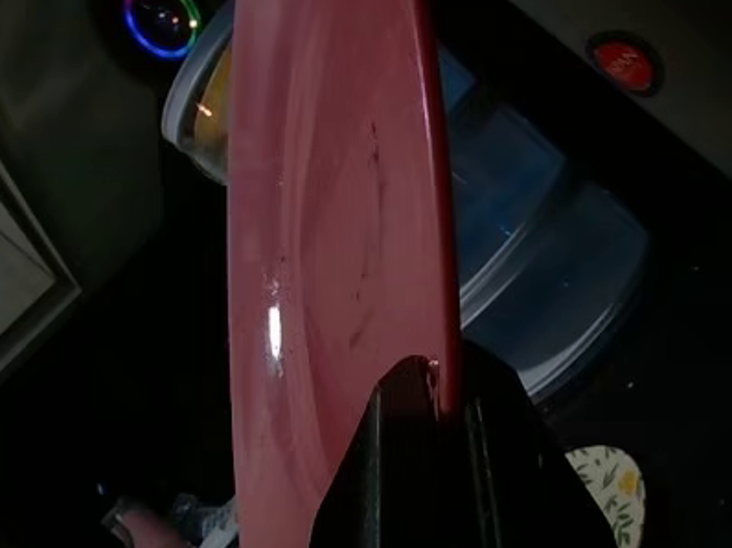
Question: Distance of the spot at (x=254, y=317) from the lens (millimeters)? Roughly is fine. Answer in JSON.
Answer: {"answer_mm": 272}

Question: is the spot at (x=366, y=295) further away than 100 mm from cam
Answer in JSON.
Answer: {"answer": true}

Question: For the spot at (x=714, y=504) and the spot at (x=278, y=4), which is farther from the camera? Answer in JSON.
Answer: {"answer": "spot at (x=714, y=504)"}

